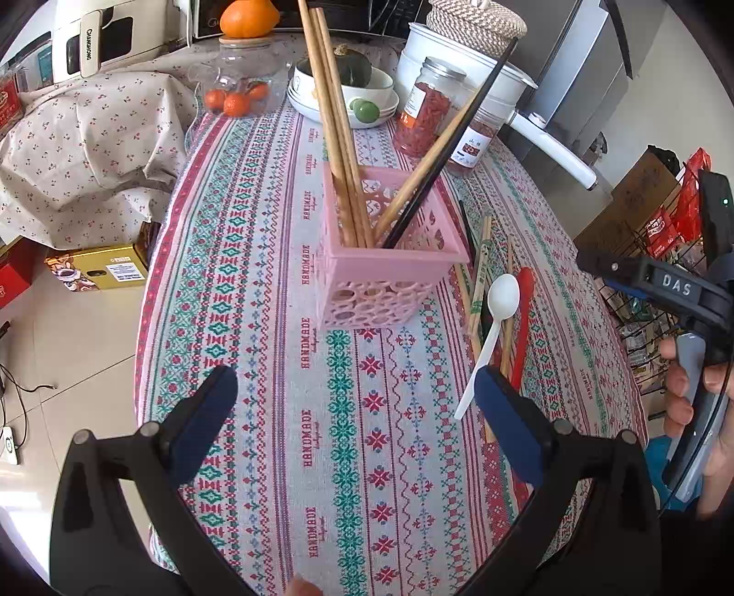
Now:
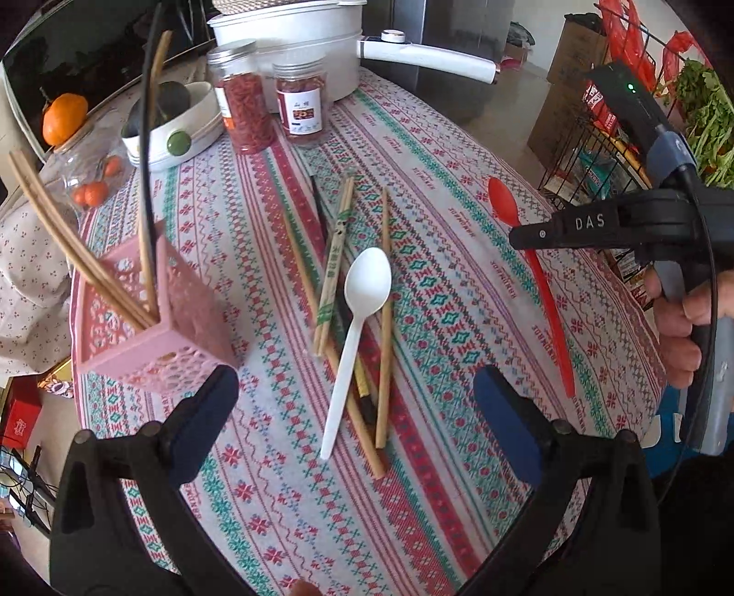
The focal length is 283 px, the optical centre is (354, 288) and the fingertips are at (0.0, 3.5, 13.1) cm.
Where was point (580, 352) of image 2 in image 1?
[602, 398]
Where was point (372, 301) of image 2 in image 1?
[506, 311]
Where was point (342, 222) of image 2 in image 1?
[487, 247]
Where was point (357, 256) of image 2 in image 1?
[497, 276]
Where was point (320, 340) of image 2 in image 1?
[474, 325]
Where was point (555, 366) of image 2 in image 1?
[590, 401]
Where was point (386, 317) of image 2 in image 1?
[509, 327]
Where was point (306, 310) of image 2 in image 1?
[457, 299]
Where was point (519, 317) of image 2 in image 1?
[575, 359]
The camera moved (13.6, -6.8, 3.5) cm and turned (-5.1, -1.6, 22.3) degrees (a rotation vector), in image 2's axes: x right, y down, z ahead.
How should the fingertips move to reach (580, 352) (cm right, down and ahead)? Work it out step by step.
In image 1: (602, 398)
Lens distortion: too large to triangulate
Depth by eye: about 18.8 cm
Right of the camera: about 20.2 cm
Down from the camera: about 5.8 cm
From the fingertips = (right, down, depth) - fingertips = (20.2, 5.8, 18.8) - (0.0, 3.5, 13.1) = (20.2, 2.3, 5.7) cm
Would closing now pinch that exact spot? no
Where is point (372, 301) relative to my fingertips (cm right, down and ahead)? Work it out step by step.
In image 1: (506, 311)
Lens distortion: too large to triangulate
Depth by eye: about 21.1 cm
Right of the camera = (x - centre x) * depth / focal length = (372 - 354) * 21.1 / 283 = 1.3 cm
Down from the camera = (y - centre y) * depth / focal length = (301 - 288) * 21.1 / 283 = 1.0 cm
From the fingertips = (right, down, depth) - fingertips = (1.3, 1.0, 21.1) - (0.0, 3.5, 13.1) = (1.3, -2.5, 8.0) cm
Would closing now pinch that exact spot? no
